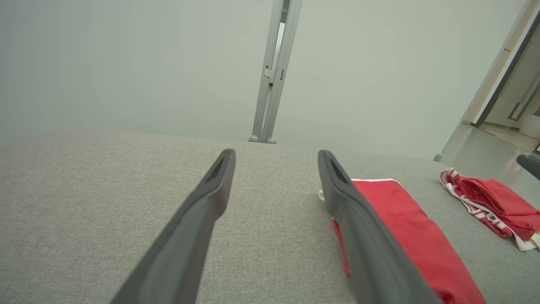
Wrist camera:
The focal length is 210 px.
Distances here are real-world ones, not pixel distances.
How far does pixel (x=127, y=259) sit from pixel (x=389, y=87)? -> Best guess: 938 mm.
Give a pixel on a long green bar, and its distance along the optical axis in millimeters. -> I'd need a view that shows the long green bar, and this one doesn't.
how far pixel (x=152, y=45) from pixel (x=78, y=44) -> ~203 mm
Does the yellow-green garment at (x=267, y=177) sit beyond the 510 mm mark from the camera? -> I can't spot any yellow-green garment.
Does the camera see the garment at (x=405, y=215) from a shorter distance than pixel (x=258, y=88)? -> Yes
